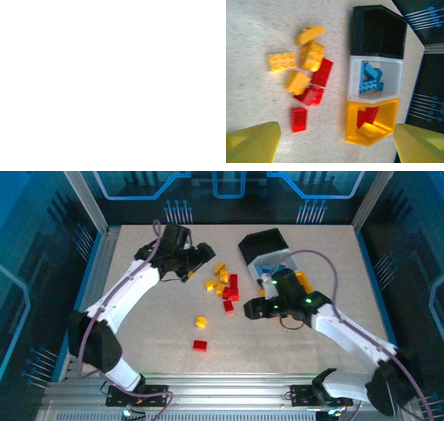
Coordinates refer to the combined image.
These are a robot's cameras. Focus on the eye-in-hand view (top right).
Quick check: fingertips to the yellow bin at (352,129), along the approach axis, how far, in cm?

20.0

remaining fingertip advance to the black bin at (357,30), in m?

0.285

